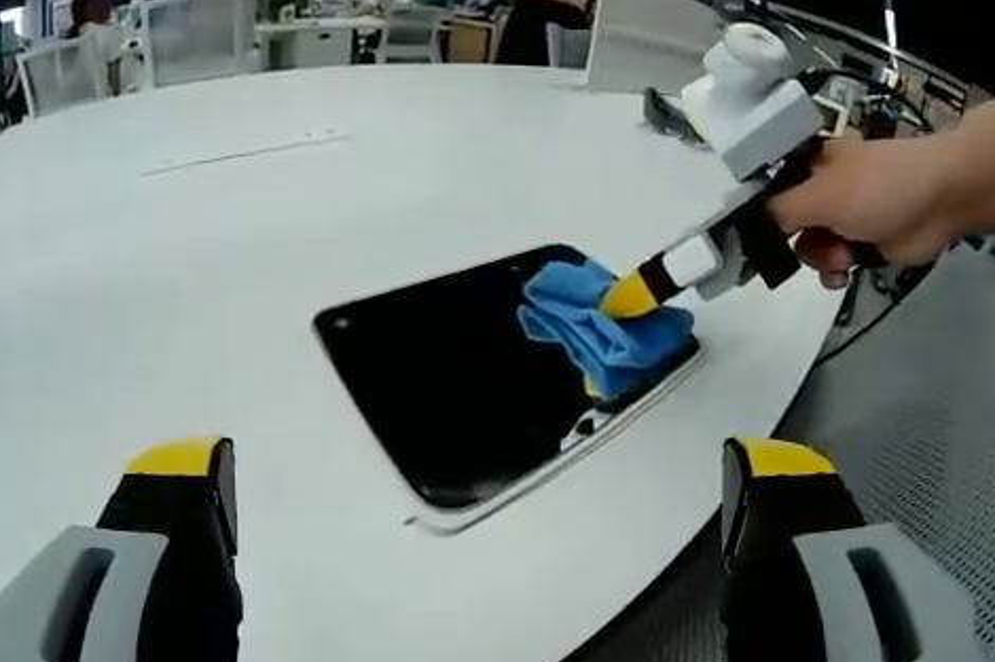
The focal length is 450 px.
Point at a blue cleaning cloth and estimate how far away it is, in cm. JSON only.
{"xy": [619, 354], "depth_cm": 26.6}
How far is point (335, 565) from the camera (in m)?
0.16
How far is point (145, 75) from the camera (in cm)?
135.5
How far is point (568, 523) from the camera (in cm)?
19.1
